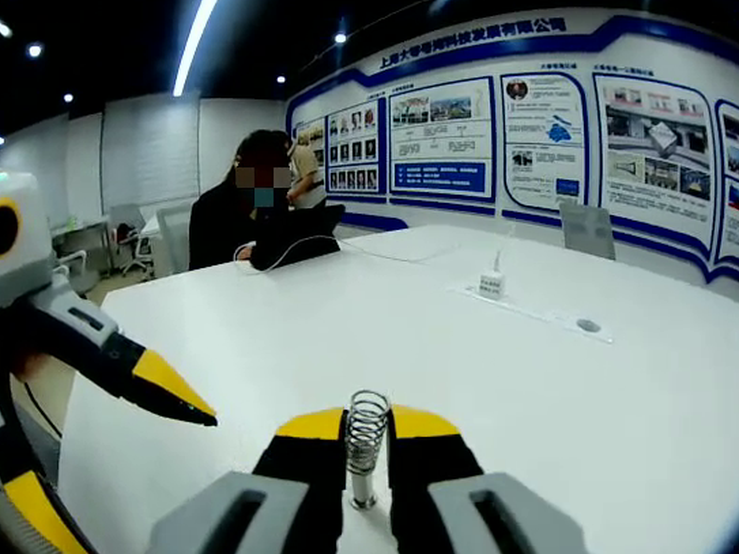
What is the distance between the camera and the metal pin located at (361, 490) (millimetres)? About 126 millimetres from the camera.
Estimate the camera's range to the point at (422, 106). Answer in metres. I'd say 2.305 metres.
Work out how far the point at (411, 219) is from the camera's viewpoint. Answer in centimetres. That's 280.1 centimetres.
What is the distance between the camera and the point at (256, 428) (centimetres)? It's 19.1 centimetres away.
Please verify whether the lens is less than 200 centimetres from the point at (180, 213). yes
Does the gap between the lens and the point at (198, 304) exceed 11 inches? yes
